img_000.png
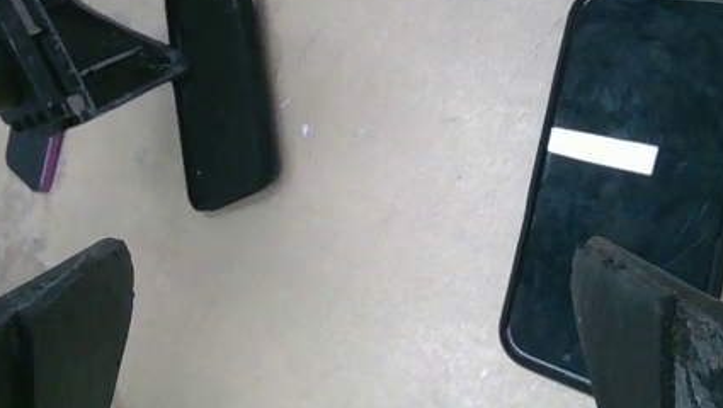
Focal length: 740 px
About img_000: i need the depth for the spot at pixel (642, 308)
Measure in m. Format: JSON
{"result_m": 0.113}
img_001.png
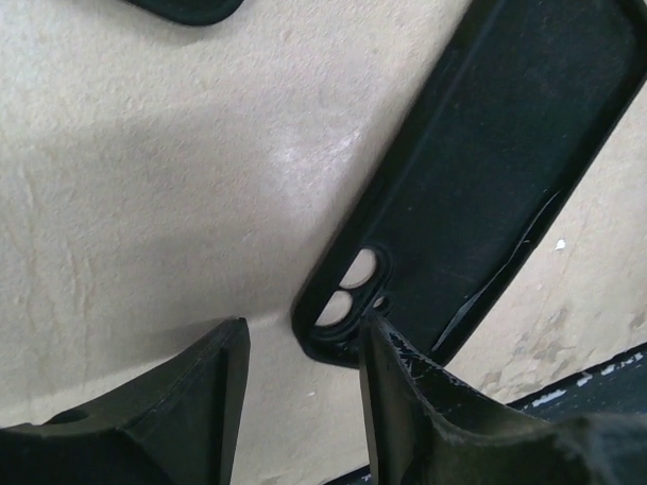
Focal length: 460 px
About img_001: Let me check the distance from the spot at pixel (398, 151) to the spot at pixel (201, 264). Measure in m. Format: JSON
{"result_m": 0.069}
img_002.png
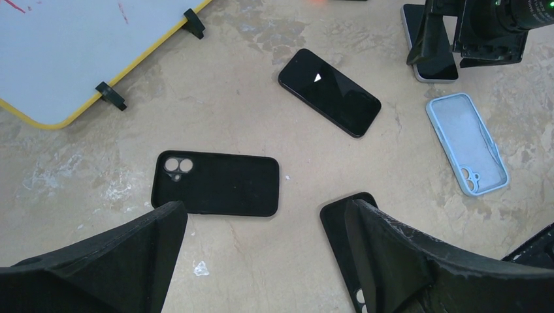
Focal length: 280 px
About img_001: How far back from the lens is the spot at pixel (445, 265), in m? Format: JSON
{"result_m": 0.171}
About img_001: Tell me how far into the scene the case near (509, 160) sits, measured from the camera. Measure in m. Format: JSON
{"result_m": 0.159}
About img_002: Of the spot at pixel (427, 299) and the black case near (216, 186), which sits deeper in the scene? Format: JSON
{"result": "black case near (216, 186)"}
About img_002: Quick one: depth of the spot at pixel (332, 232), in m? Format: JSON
{"result_m": 0.351}
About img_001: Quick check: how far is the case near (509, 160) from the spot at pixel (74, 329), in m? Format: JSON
{"result_m": 0.149}
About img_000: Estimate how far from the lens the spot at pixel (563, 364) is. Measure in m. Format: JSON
{"result_m": 0.281}
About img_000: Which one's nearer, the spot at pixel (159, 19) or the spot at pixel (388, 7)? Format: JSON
{"result": "spot at pixel (388, 7)"}
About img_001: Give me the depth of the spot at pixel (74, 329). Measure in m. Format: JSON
{"result_m": 0.129}
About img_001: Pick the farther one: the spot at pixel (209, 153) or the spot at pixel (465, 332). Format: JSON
{"result": "spot at pixel (465, 332)"}
